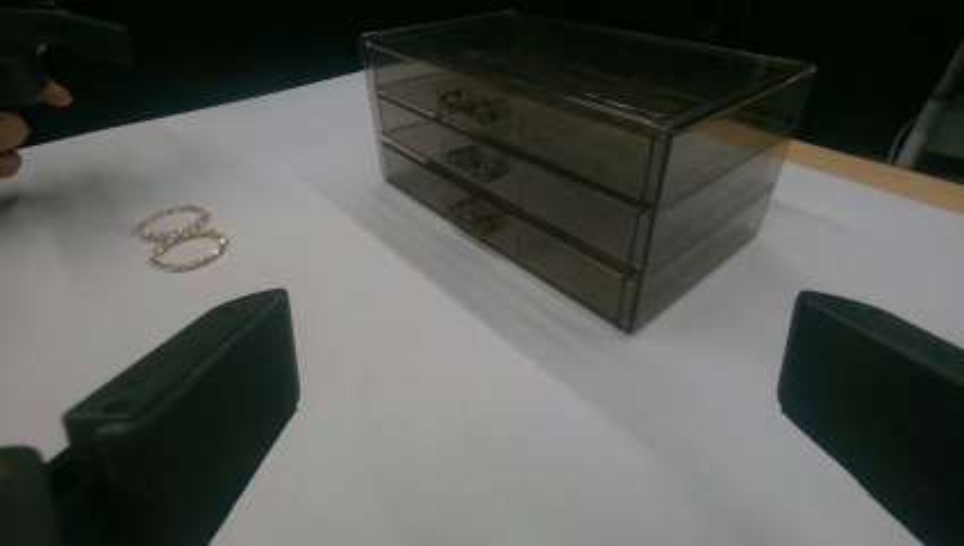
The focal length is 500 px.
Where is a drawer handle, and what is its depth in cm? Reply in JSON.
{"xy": [483, 167], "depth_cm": 27.8}
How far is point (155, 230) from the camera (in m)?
0.338
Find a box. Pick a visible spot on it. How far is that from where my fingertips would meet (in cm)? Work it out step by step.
Where the fingertips would meet: at (520, 301), depth ~ 11.2 cm
Box: at (587, 139), depth ~ 21.5 cm
Forward = object depth - fingertip depth = 21.5 - 11.2 = 10.3 cm
Right of the fingertips ~ 3.7 cm
Down from the fingertips ~ -6.4 cm
Total distance = sqrt(forward**2 + right**2 + down**2) = sqrt(10.3**2 + 3.7**2 + (-6.4)**2) = 12.7 cm
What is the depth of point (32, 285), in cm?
29.2
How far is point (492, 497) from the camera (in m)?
0.180
